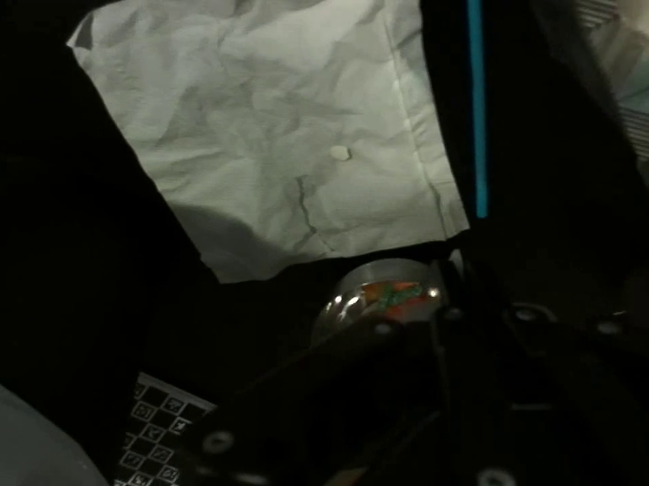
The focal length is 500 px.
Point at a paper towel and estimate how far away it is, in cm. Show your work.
Location: (249, 115)
Edge pixels: (135, 152), (430, 87)
Span in the image = sqrt((430 - 135)^2 + (152 - 87)^2) = 302 px
Physical span: about 19.8 cm
Distance = focal length * physical span / span in the image = 500 * 19.8 / 302 = 32.8 cm
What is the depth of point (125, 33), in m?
0.28
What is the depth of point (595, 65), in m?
0.17
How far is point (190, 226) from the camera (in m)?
0.37
